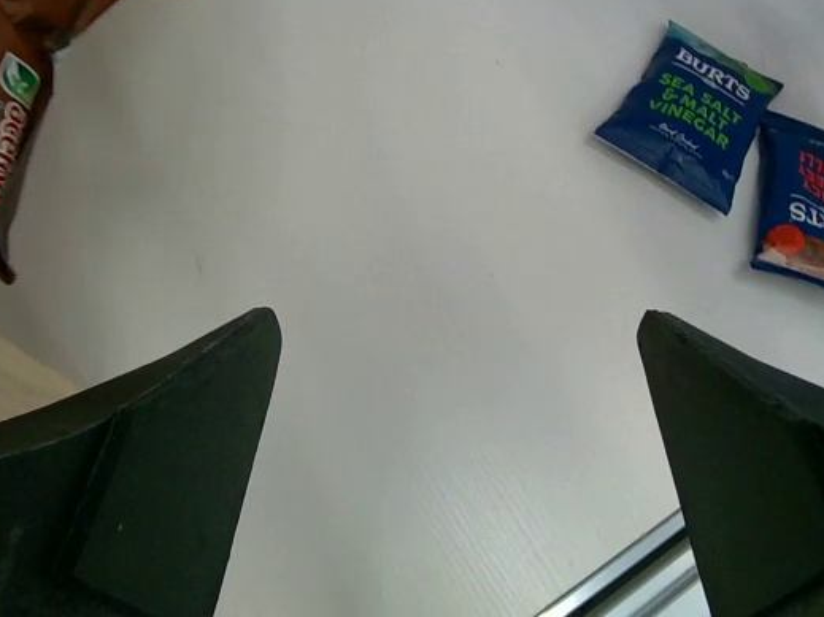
Please work out how wide the blue bag located at (693, 113) is. (Unit: inches) Roughly is fine. Number only.
Answer:
5
Estimate how far from the lens the blue bag located at (693, 113) is. (Unit: inches) Roughly is fine. Number only.
Answer:
22
